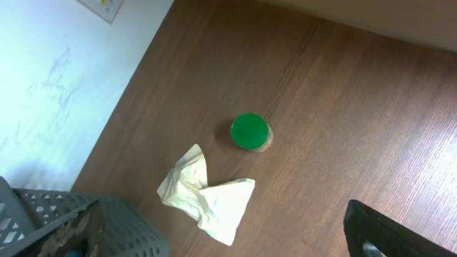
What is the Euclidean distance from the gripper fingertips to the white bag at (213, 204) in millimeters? 380 mm
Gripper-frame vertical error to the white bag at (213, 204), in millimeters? down: 255 mm
